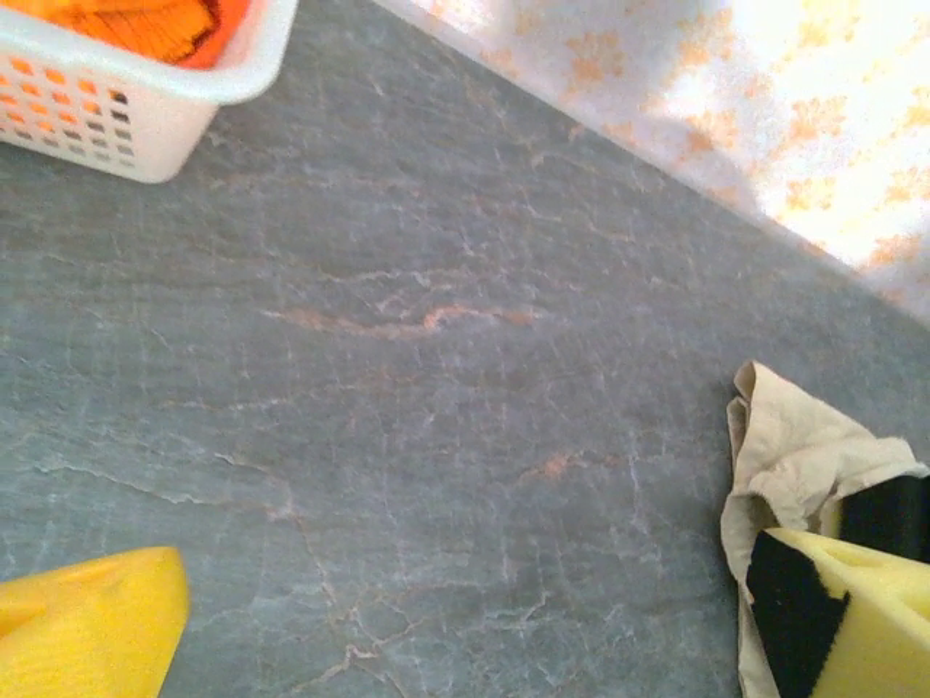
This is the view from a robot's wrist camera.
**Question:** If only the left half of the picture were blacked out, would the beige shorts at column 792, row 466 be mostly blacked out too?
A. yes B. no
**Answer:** B

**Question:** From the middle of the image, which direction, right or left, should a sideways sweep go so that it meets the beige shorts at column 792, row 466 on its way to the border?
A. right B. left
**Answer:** A

